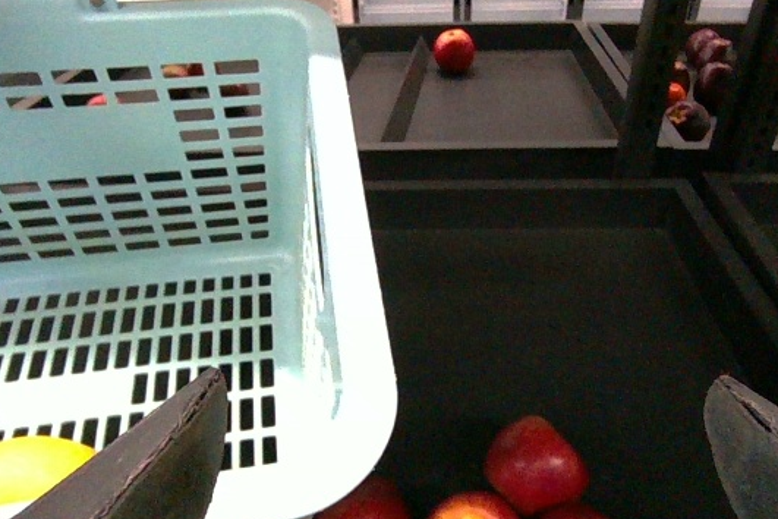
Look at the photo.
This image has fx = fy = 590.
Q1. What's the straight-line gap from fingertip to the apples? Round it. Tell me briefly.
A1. Approximately 0.37 meters.

